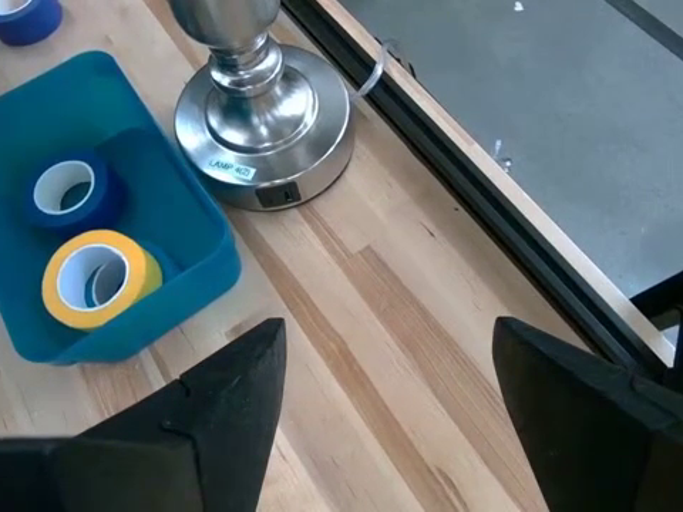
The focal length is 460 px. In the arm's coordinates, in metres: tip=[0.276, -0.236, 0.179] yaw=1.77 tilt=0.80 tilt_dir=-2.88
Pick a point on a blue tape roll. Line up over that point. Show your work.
Blue tape roll: pixel (63, 192)
Going straight down, the gripper lands at: (390, 421)
Gap right in the picture ~ -0.240 m
Gap up in the picture ~ 0.160 m
Picture right, in the arm's axes = (cos(yaw), sin(yaw)) = (cos(1.77), sin(1.77)) = (-0.198, 0.980)
Picture up, in the arm's axes = (-sin(yaw), cos(yaw)) = (-0.980, -0.198)
Move = gap right * picture right + gap up * picture up = -0.240 * (-0.198, 0.980) + 0.160 * (-0.980, -0.198) = (-0.109, -0.267) m
Target = tip + move = (0.276, -0.236) + (-0.109, -0.267) = (0.167, -0.503) m
Length of the move = sqrt((-0.109)**2 + (-0.267)**2) = 0.288 m
Lined up to begin with (within 0.02 m)? 0.288 >= 0.02, so no
